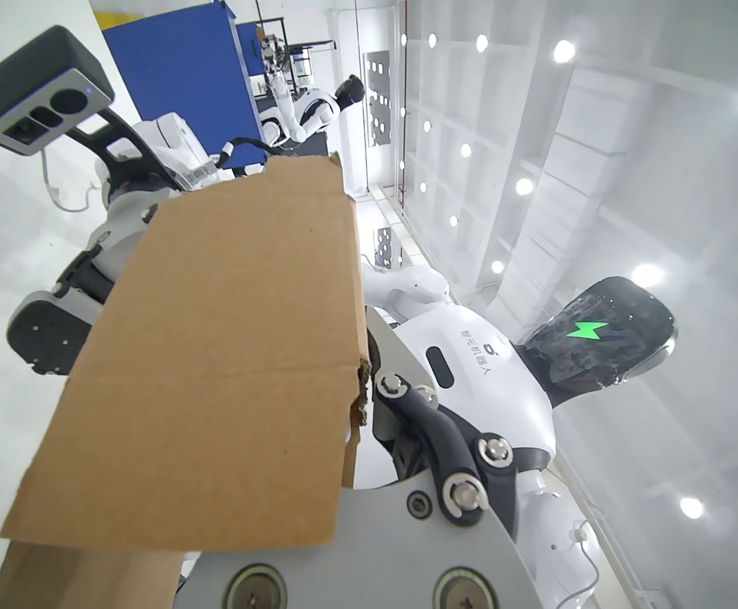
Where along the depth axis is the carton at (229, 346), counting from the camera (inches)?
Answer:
2.8 in, roughly.
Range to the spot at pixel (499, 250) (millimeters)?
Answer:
About 4911 mm.
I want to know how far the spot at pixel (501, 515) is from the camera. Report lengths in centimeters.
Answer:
6.1 cm, roughly.
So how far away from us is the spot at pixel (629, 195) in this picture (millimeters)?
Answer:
Maybe 3048 mm.
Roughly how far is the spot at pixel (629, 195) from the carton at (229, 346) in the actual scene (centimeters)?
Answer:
About 462.0 cm.
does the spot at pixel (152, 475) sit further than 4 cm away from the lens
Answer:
Yep
